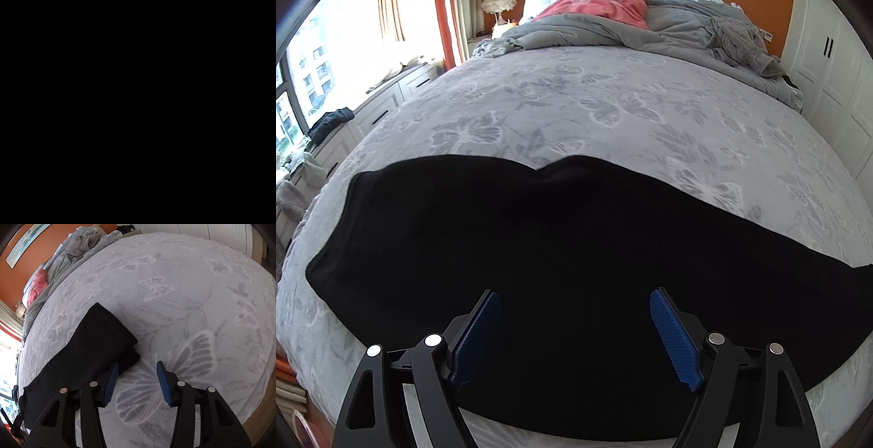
[request] For point (196, 379) and the pants seen at (90, 348), whose distance to the camera is larger?
[reply] The pants seen at (90, 348) is the farther one.
[request] Kindly provide the distance between point (176, 321) and the pants seen at (90, 348). Measure in centimeters.
[reply] Around 13.7 centimeters, point to point.
[request] Distance of point (189, 317) from the lens in centimeters?
[reply] Somewhere near 13.3 centimeters.
